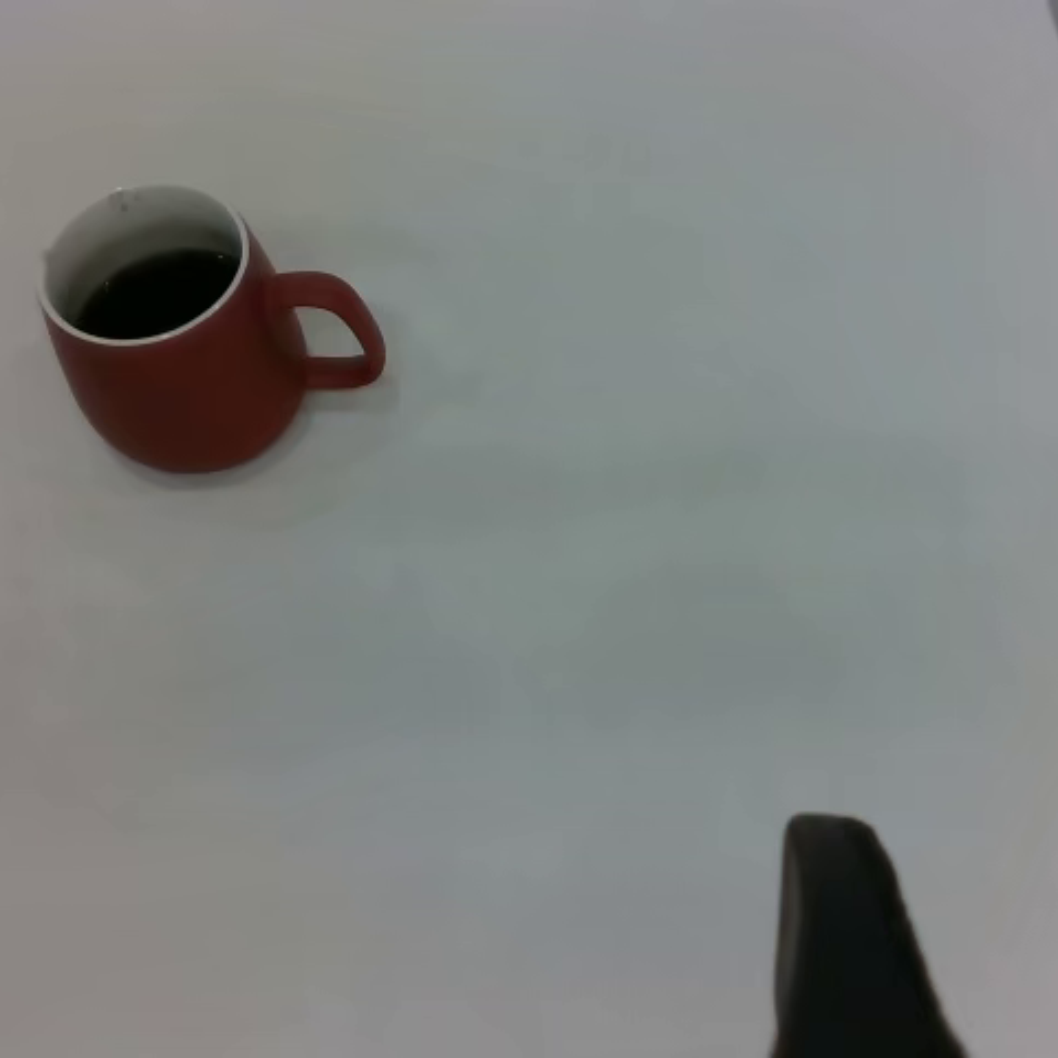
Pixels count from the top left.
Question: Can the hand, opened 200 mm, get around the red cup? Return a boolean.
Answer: True

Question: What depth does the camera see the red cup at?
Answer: 498 mm.

